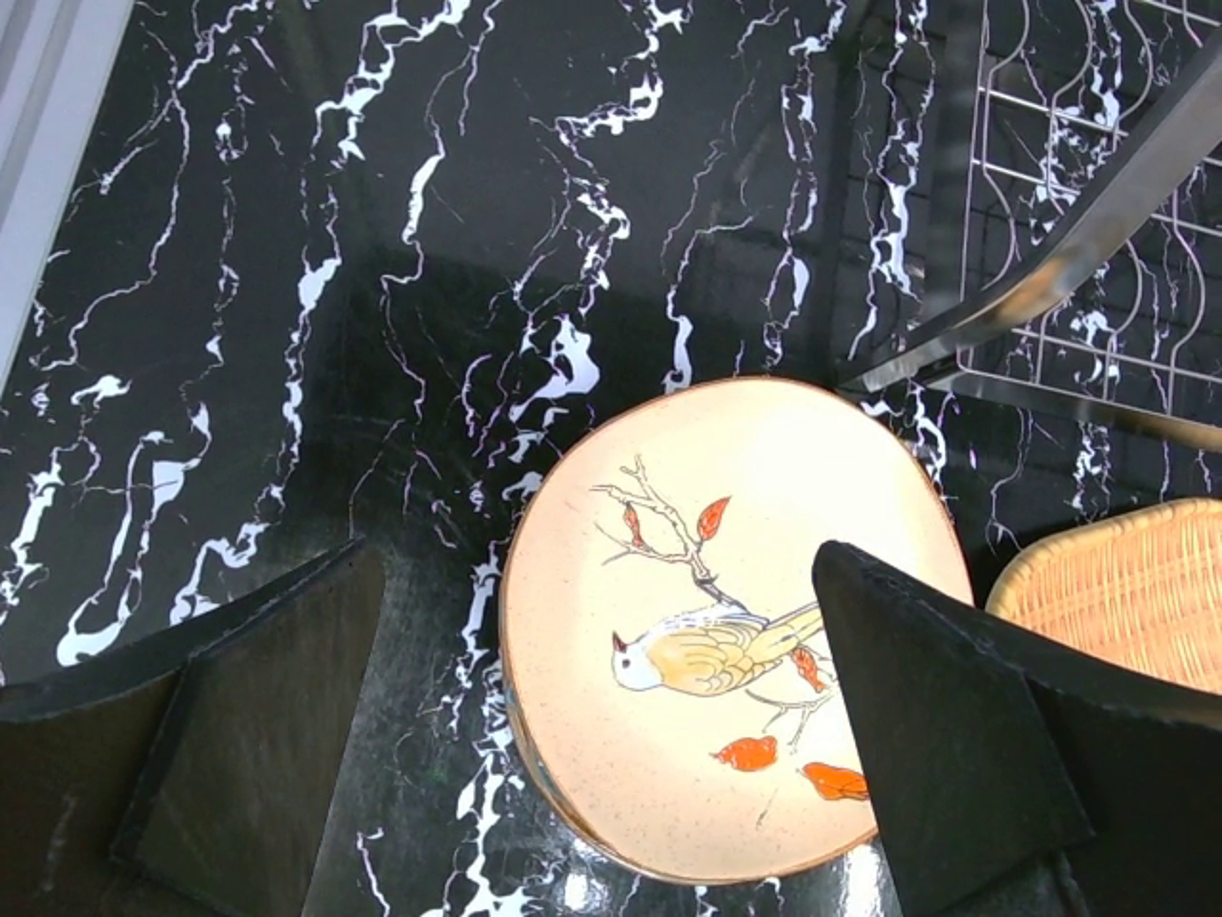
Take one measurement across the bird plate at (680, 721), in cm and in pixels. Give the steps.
True size ≈ 20.4 cm
Edges: (621, 861), (817, 390)
Apparent size = √((817 - 621)² + (861 - 390)²) = 510 px
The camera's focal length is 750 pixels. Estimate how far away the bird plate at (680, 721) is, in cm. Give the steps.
Distance from the camera = focal length × true size / apparent size = 750 × 20.4 / 510 = 30.0 cm
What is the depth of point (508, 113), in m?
0.37
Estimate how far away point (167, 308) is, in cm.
33.2
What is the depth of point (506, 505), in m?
0.35
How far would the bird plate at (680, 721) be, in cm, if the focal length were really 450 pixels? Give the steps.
Distance from the camera = focal length × true size / apparent size = 450 × 20.4 / 510 = 18.0 cm
